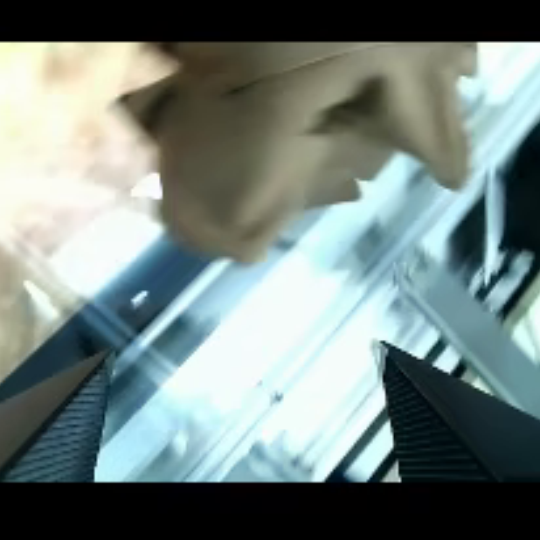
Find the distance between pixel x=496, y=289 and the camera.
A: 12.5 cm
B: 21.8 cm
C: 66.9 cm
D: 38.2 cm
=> C: 66.9 cm
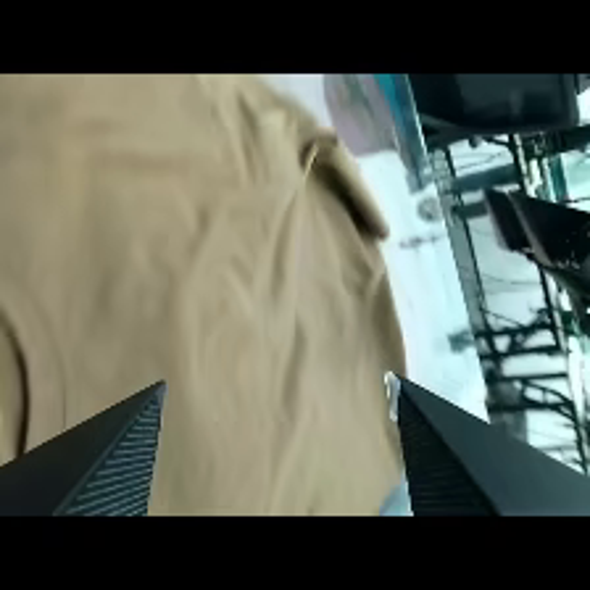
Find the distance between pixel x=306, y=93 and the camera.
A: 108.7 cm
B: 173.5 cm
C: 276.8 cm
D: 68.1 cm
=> D: 68.1 cm
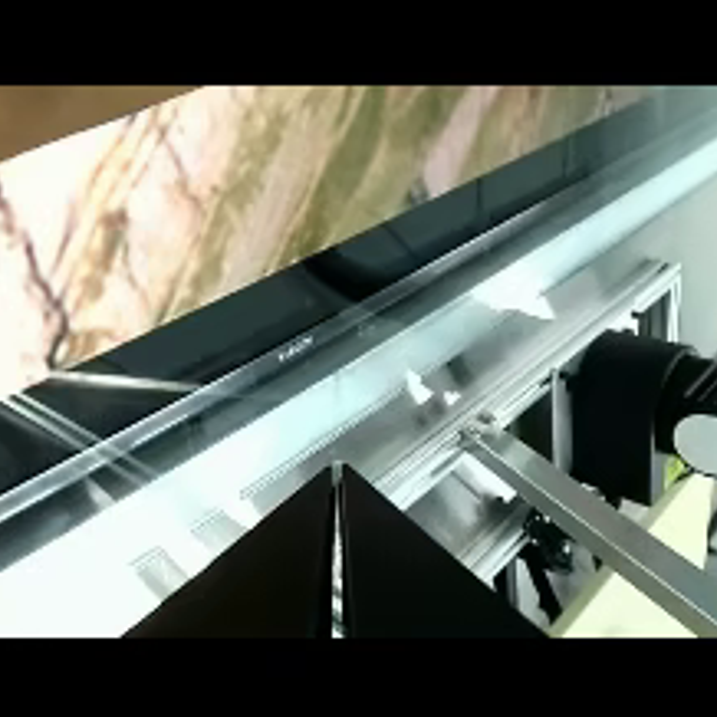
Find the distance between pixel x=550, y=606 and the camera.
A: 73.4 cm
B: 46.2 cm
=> A: 73.4 cm
